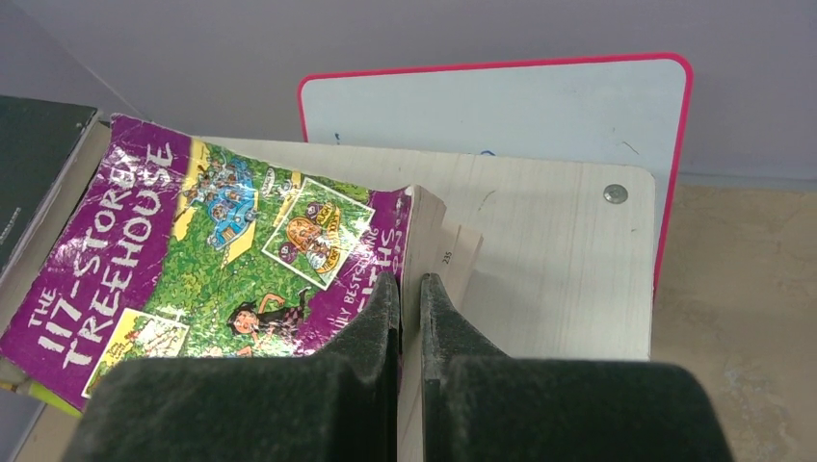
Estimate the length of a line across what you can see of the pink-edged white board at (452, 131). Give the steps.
Actual size ≈ 41.6 cm
Endpoints: (300, 104), (676, 173)
Size in the image = √((676 − 300)² + (173 − 104)²) = 382 px
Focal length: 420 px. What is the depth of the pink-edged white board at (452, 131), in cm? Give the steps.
Depth = focal length × actual size / size in the image = 420 × 41.6 / 382 = 45.7 cm
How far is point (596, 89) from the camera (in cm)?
40.0
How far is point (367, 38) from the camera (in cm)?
51.8
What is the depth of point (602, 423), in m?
0.032
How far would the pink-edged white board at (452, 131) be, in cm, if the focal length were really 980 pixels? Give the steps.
Depth = focal length × actual size / size in the image = 980 × 41.6 / 382 = 106.7 cm
